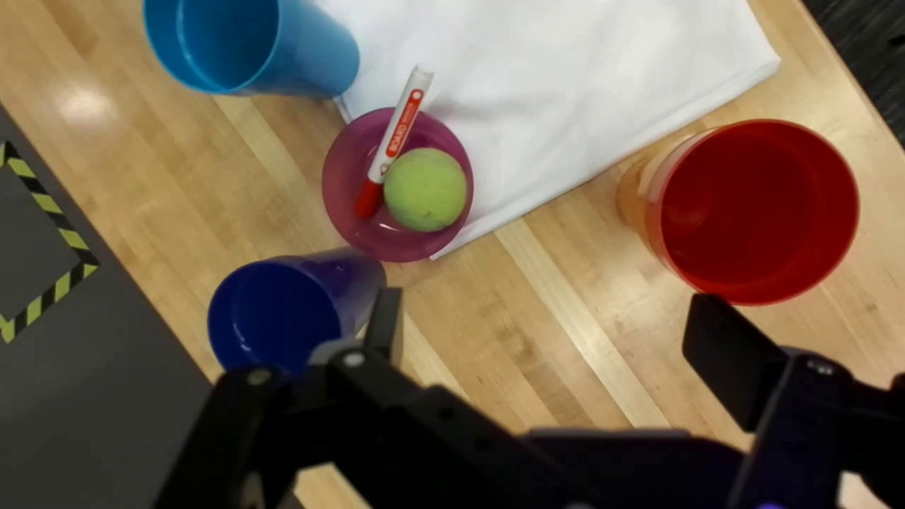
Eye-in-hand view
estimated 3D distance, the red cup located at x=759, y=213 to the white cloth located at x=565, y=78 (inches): 7.0
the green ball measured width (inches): 2.5
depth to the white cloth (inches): 16.2
